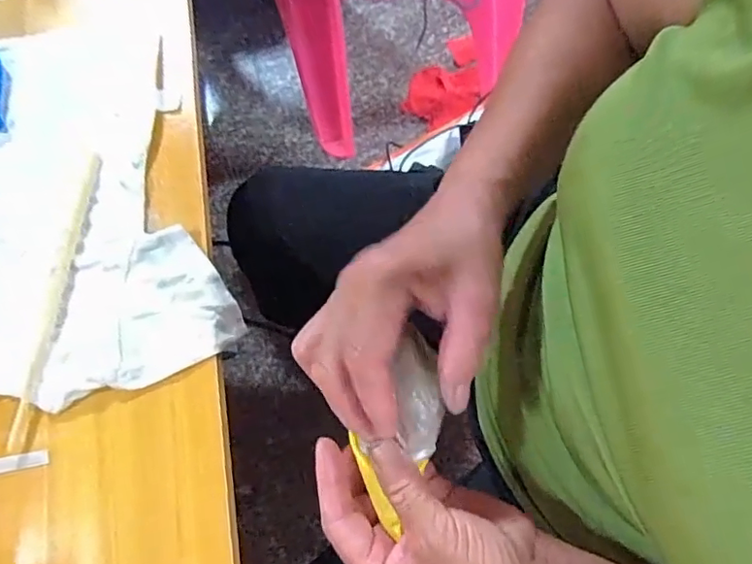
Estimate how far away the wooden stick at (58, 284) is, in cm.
39.8
